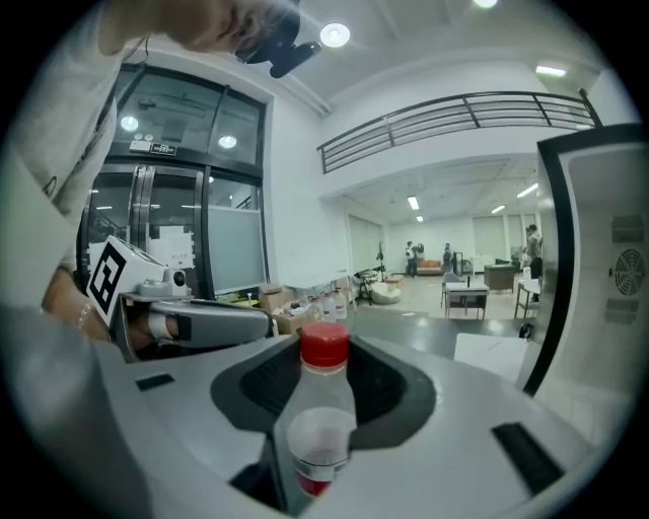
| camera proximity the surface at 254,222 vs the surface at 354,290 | The surface at 254,222. |
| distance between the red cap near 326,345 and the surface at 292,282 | 2.38 m. |
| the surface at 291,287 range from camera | 2.19 m. |
